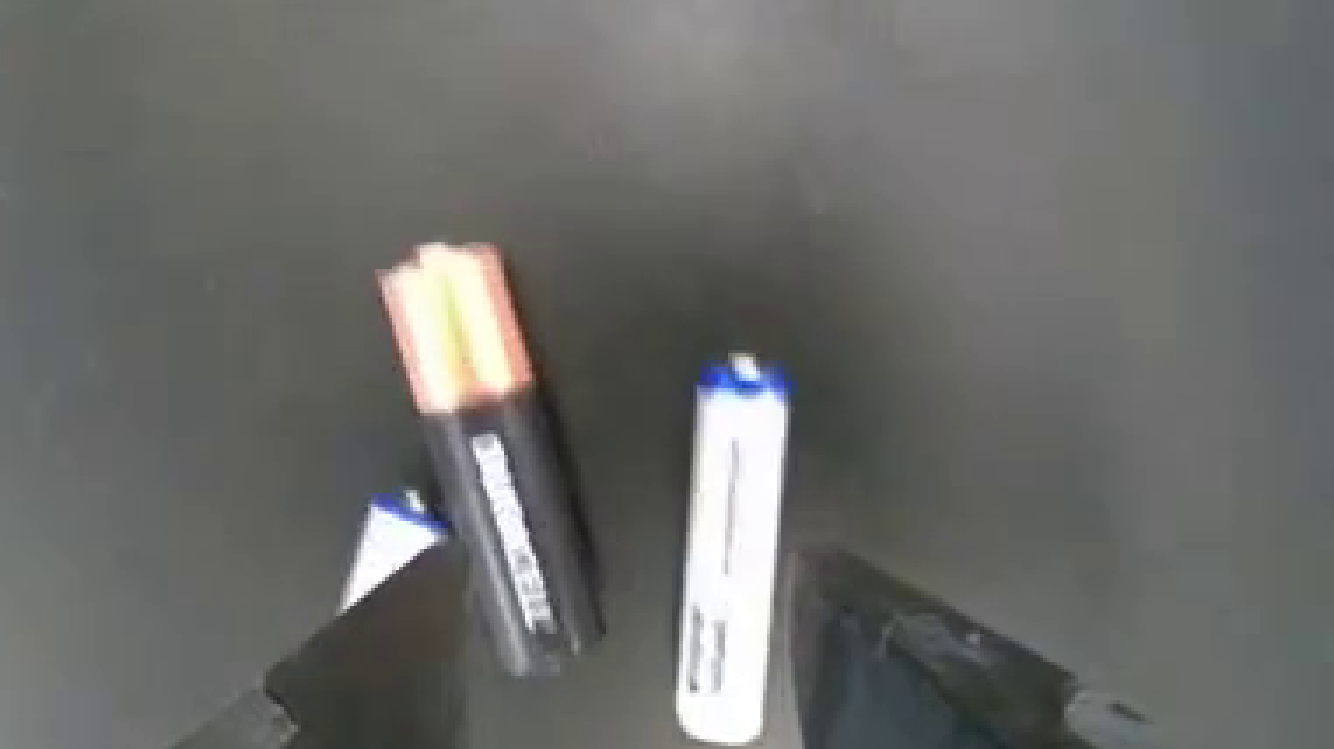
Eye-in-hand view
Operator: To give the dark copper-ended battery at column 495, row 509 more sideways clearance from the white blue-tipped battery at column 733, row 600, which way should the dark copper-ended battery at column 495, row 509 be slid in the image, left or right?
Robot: Left.
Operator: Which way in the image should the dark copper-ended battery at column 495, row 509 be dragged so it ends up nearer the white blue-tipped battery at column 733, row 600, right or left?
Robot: Right.
